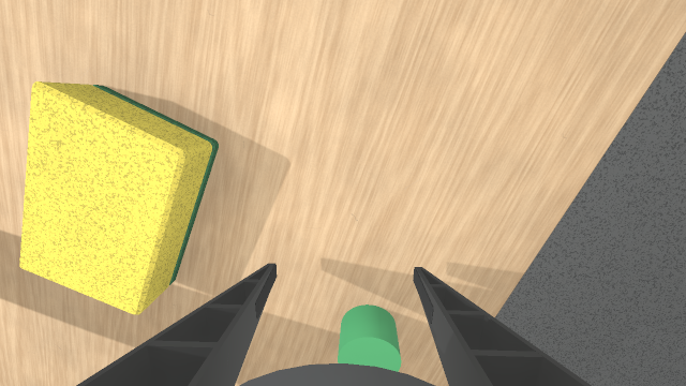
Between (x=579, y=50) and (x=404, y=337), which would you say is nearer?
(x=579, y=50)

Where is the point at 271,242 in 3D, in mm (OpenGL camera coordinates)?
(-46, -32, -174)

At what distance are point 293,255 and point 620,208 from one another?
1155 millimetres

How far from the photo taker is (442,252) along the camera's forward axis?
168 millimetres

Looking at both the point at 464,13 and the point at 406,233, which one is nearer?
the point at 464,13

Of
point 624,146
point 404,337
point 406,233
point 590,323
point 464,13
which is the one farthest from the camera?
point 590,323

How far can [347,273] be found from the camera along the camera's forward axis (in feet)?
0.585

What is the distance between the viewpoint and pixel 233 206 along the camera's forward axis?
16.8cm

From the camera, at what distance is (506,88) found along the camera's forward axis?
0.135 meters

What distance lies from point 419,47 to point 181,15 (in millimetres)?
120

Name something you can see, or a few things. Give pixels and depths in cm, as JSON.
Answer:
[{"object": "cylinder", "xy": [369, 338], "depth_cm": 16.0}, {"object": "sponge", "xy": [109, 193], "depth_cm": 13.2}]

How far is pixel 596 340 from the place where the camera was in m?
1.040

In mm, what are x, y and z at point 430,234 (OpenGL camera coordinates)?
(54, -25, -165)

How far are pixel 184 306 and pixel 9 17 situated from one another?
7.60 inches

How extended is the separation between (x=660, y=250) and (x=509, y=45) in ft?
4.209

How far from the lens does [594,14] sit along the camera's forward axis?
0.404 ft

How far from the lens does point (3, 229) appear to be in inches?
7.31

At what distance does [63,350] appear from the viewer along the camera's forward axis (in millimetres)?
221
